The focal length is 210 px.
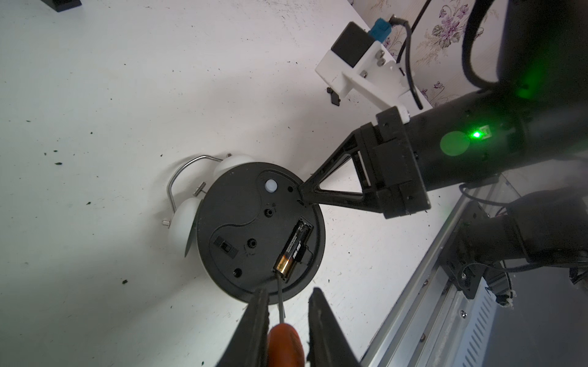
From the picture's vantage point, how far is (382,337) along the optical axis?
243 millimetres

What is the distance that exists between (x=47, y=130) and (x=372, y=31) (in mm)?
302

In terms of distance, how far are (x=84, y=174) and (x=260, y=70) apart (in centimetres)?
26.2

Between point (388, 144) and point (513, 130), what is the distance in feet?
0.221

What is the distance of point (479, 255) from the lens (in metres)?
0.341

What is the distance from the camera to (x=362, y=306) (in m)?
0.247

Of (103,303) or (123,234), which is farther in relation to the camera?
(123,234)

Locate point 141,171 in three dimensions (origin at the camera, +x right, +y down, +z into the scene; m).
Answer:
(-0.150, -0.009, 0.209)

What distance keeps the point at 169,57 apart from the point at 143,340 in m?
0.298

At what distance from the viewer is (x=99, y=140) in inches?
8.04

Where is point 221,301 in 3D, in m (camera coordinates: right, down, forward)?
(-0.064, 0.105, 0.192)

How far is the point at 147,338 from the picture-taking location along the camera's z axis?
163 mm

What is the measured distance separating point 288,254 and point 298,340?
10.9 cm

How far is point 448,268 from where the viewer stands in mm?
323

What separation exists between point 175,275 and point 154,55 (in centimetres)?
25.8

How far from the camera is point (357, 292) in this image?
251mm

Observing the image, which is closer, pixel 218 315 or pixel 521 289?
pixel 218 315

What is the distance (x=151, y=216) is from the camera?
7.74 inches

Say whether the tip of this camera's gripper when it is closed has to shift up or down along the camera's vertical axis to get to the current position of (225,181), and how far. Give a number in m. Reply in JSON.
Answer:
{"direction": "up", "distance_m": 0.050}

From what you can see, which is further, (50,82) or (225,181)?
(50,82)

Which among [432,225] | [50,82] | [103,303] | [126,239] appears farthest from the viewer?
[432,225]

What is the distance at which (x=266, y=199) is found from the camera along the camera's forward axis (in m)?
0.192

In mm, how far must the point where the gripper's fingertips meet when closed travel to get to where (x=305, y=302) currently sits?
147

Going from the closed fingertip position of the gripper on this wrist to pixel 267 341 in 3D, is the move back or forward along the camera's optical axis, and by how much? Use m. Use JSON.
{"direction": "back", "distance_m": 0.030}

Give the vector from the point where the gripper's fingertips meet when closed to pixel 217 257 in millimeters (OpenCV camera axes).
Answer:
(-56, 4, 63)

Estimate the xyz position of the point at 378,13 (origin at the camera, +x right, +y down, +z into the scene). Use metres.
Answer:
(0.271, -0.479, 0.629)

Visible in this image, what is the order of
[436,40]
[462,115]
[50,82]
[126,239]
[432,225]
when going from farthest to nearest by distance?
1. [436,40]
2. [432,225]
3. [50,82]
4. [126,239]
5. [462,115]
